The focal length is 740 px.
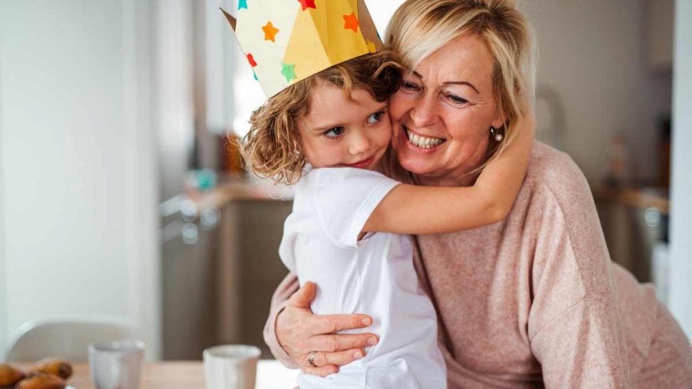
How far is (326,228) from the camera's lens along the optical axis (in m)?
1.22

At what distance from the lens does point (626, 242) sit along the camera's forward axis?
14.2 ft

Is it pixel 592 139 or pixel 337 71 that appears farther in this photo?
pixel 592 139

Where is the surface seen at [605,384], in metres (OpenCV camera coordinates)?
(0.43, 0.32, 1.23)

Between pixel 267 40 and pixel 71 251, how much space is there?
1922mm

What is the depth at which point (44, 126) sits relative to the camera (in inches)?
107

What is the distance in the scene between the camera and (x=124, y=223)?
9.64ft

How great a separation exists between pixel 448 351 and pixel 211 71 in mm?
4095

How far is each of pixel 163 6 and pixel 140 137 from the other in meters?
0.92

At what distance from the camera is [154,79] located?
3.01 m

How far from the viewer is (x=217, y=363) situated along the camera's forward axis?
1320 millimetres

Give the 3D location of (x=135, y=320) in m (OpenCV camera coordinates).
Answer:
(-0.85, 0.51, 2.98)

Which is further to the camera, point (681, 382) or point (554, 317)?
point (681, 382)

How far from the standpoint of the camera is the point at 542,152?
1.40 meters

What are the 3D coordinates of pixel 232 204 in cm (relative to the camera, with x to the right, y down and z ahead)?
(-73, 7, 477)

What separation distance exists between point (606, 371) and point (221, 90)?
15.3ft

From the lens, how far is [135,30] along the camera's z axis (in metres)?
2.91

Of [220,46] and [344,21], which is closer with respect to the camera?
[344,21]

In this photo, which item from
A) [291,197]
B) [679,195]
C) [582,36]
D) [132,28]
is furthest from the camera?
[582,36]

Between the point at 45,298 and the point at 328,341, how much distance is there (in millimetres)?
1896

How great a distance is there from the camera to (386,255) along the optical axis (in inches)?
49.8

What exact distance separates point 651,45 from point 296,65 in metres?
4.09

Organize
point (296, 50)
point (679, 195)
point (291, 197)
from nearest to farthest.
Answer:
point (296, 50) < point (679, 195) < point (291, 197)
